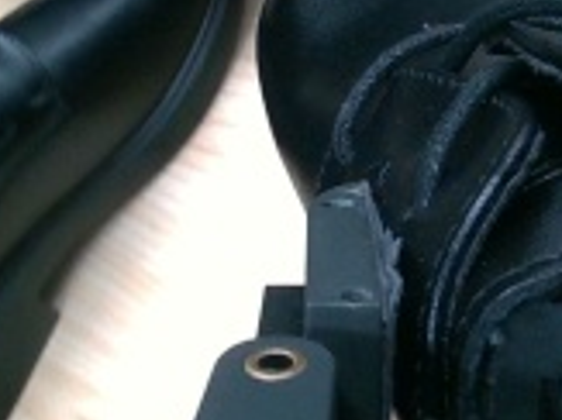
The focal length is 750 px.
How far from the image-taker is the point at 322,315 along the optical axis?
3.13 inches

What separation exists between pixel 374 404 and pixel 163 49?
0.814 ft

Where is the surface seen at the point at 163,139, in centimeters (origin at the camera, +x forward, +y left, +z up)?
(31.2, 4.7, 2.9)

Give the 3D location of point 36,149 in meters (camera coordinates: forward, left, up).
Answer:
(0.274, 0.086, 0.021)

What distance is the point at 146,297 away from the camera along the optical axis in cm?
28.9

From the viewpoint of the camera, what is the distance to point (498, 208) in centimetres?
9.0

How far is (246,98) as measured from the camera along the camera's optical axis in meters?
0.315

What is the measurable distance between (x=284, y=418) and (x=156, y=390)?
0.693ft

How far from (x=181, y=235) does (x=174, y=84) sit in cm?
6.4

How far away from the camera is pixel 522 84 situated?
0.333 feet

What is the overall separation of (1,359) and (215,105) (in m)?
0.131

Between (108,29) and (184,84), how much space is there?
0.037 m

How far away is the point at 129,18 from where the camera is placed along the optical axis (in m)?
0.301

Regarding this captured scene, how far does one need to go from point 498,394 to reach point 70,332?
0.247 metres

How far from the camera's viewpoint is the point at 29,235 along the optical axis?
290 millimetres

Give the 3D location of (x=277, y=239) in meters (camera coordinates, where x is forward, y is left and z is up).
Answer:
(0.271, 0.000, -0.011)

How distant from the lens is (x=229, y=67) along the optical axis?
33.0 cm

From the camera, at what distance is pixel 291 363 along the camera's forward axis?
7.3 cm
